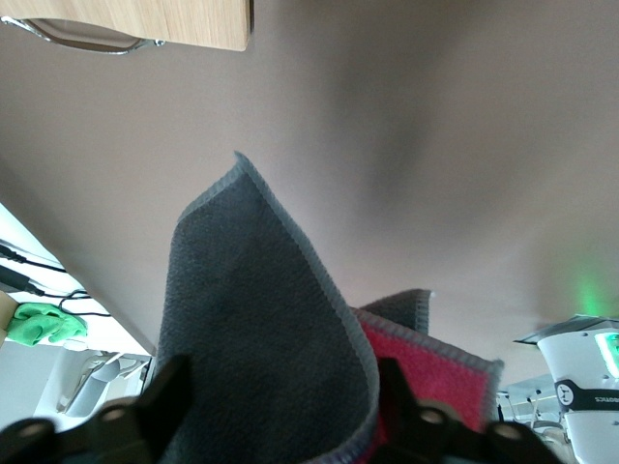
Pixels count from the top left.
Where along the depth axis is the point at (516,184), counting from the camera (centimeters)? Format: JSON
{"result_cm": 38.1}

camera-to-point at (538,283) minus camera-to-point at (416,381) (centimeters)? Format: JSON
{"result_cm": 41.1}

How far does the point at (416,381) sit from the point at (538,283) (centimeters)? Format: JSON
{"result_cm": 51.0}

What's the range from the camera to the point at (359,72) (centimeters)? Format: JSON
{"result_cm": 28.6}

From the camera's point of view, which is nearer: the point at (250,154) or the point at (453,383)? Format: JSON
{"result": "point at (453,383)"}

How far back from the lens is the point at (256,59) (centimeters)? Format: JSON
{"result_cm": 28.4}

